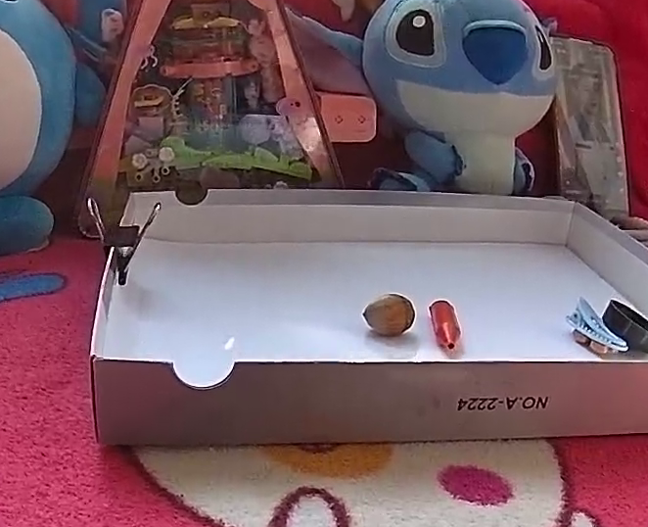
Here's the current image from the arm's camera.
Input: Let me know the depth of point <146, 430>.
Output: ~245 mm
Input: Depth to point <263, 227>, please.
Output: ~462 mm
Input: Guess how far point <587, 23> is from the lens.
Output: ~612 mm
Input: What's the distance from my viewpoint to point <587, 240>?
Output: ~476 mm
